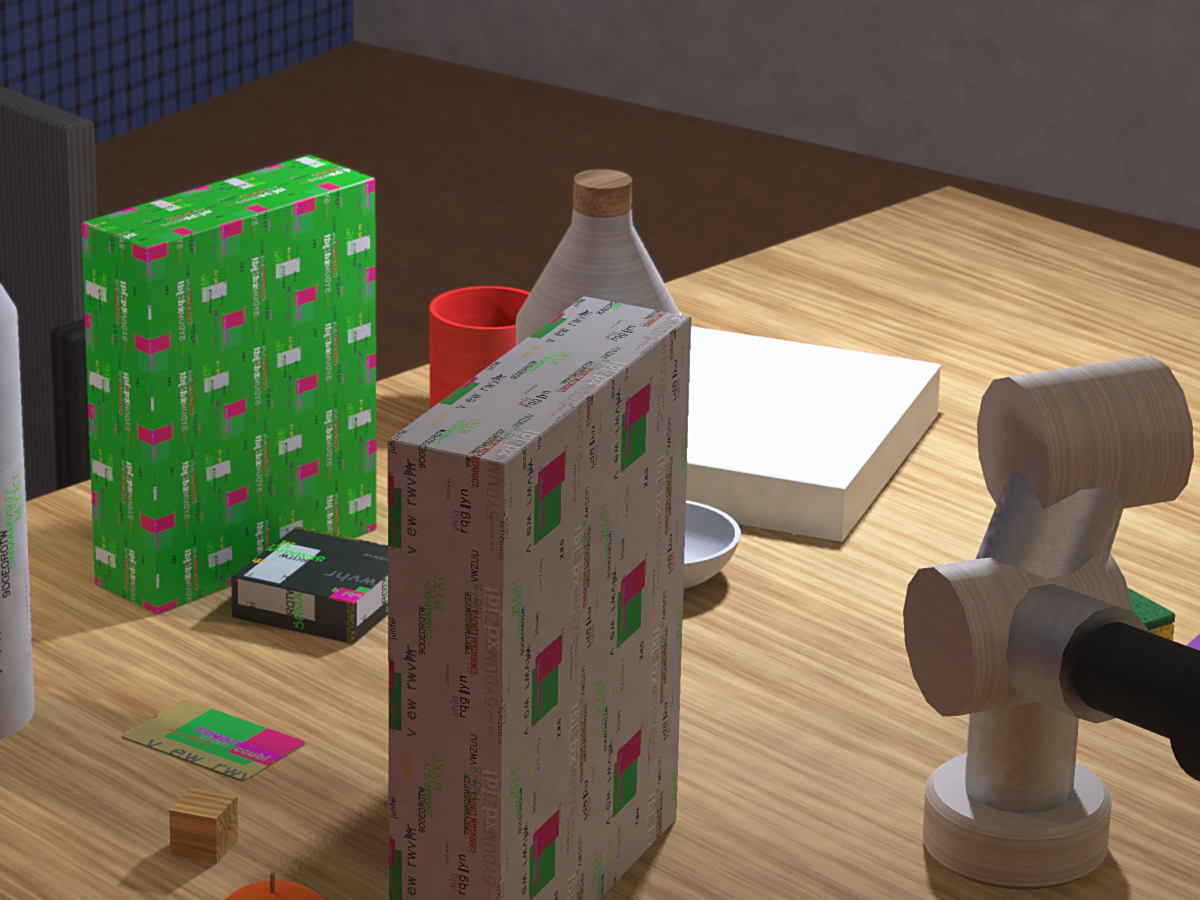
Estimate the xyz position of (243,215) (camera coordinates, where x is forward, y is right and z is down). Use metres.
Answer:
(2.180, -0.202, -0.133)

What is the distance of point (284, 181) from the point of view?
223.4 cm

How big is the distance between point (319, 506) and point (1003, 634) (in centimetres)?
61.0

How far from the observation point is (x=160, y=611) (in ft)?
7.281

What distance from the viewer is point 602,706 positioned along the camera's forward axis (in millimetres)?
1885

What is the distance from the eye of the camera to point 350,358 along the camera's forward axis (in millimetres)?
2272

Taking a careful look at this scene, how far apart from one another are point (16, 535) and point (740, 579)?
0.458 metres

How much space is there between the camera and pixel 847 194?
561.8 cm

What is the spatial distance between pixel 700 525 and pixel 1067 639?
55.9 cm

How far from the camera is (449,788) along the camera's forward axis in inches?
70.99

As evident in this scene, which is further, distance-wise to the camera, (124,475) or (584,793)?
(124,475)

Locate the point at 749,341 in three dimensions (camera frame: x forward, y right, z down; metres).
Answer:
(2.528, 0.098, -0.071)

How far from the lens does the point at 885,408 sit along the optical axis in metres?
2.428

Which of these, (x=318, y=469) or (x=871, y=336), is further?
(x=871, y=336)

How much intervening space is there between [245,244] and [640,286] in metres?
0.294

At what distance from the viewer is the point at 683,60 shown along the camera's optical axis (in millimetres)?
5911

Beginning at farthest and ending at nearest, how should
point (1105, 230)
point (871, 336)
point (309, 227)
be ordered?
point (1105, 230) > point (871, 336) > point (309, 227)
